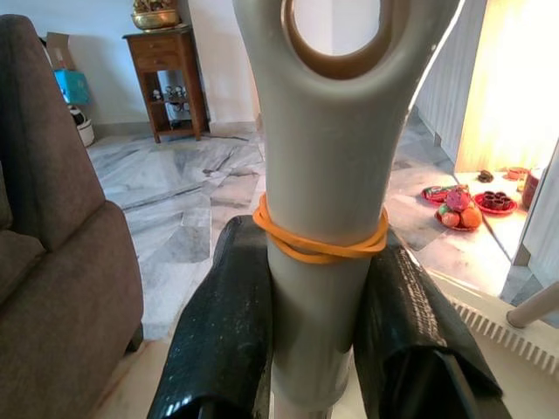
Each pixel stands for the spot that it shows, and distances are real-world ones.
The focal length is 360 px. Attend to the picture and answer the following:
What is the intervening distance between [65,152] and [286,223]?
0.853 m

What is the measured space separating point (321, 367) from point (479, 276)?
1280 mm

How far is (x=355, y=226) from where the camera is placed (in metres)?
0.060

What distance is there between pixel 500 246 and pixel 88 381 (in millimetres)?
1337

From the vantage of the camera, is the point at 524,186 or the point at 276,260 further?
the point at 524,186

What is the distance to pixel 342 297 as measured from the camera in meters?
0.067

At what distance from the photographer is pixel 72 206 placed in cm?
77.4

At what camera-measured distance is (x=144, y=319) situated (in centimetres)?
115.3

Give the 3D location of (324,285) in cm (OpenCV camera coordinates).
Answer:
(0.8, 1.4, 6.5)

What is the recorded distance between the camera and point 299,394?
88 mm

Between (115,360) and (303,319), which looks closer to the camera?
(303,319)

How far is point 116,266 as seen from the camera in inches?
33.61

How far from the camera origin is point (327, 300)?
0.067 m

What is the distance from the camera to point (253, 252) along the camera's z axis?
7.6 centimetres

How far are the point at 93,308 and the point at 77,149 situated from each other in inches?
13.97

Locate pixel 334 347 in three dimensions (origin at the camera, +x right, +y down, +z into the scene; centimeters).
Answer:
(1.2, 3.1, 7.8)

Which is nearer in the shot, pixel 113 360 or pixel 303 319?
pixel 303 319
